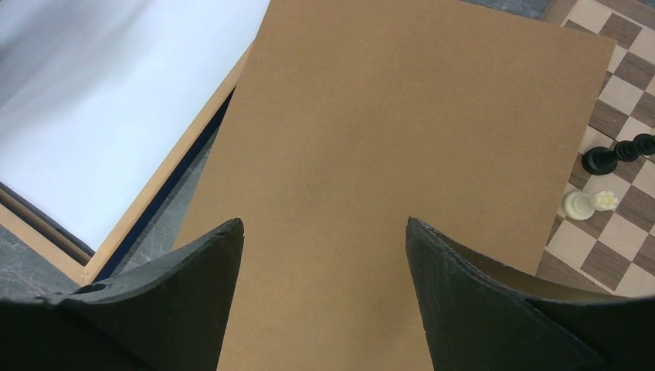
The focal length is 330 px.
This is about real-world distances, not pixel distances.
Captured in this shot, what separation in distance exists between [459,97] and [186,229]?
0.902 feet

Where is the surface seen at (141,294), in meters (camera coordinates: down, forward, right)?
(0.023, 0.070, -0.039)

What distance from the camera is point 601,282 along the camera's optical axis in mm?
275

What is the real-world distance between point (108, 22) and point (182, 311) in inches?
16.89

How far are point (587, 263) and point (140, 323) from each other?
33.5 centimetres

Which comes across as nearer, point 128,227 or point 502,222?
point 502,222

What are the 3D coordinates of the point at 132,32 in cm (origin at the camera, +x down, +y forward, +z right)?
(-17.8, 37.9, -22.2)

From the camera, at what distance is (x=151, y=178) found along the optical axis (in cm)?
32.3

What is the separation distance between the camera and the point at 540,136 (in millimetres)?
278

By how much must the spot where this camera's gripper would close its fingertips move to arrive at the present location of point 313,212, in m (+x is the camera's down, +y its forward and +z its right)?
(0.006, 0.150, -0.010)

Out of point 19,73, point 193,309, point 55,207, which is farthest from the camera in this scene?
point 19,73

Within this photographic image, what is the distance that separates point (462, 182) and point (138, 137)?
32.5 cm

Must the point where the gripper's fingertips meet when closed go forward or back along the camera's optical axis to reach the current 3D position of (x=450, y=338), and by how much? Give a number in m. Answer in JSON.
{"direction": "back", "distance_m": 0.054}

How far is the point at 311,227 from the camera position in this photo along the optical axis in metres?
0.298

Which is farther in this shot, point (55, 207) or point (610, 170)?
point (55, 207)

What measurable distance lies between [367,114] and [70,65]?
34.3cm

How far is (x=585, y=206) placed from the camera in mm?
276

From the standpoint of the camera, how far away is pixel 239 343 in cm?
29.8

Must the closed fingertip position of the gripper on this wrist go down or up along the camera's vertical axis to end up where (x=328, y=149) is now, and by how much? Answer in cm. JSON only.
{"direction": "up", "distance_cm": 5.1}

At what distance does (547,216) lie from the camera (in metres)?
0.272

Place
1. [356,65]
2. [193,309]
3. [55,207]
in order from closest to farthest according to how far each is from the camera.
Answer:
[193,309], [356,65], [55,207]

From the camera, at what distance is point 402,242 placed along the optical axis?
286 mm

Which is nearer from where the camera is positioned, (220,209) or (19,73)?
(220,209)

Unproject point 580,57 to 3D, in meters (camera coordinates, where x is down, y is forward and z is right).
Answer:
(-0.109, 0.279, 0.215)

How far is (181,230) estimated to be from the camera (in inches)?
12.31

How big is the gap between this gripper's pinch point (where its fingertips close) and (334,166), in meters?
0.156

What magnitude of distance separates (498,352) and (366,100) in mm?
259
